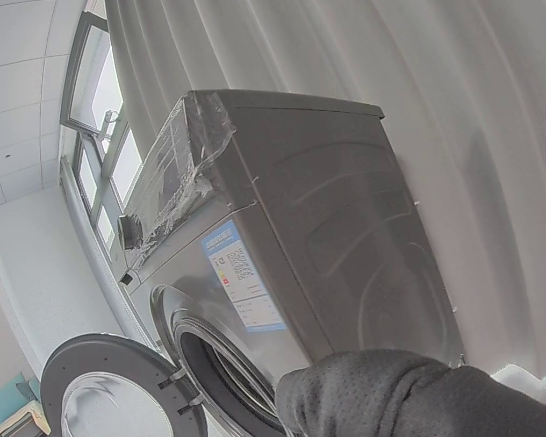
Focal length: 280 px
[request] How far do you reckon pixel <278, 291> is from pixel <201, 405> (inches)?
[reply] Just about 21.6 inches.
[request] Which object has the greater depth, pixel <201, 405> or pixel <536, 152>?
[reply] I think pixel <201, 405>.
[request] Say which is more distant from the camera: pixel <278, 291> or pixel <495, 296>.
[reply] Pixel <495, 296> is further away.
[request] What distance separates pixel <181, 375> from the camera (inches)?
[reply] Pixel <181, 375> sits about 23.0 inches away.
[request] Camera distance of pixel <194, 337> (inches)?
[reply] 21.6 inches or so.
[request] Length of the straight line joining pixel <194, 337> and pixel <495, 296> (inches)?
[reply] ~30.1 inches
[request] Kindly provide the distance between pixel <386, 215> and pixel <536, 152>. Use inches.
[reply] About 17.4 inches.
